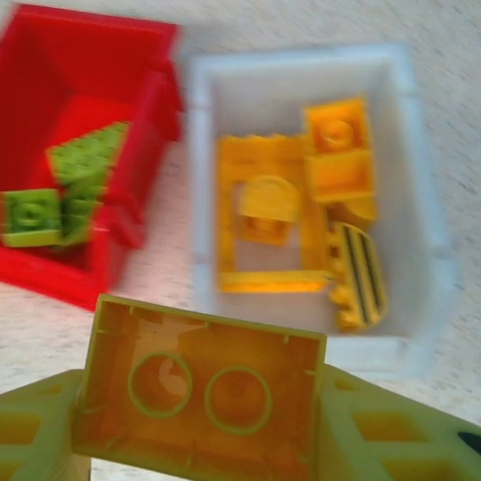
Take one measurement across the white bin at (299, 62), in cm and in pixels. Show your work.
Actual size ≈ 11.9 cm
Opposite edges: (192, 218), (439, 209)
Size in pixels = √((439 − 192)² + (218 − 209)²) = 247 px
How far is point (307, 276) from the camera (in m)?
0.229
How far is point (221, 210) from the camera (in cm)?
25.6
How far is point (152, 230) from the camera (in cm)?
28.5
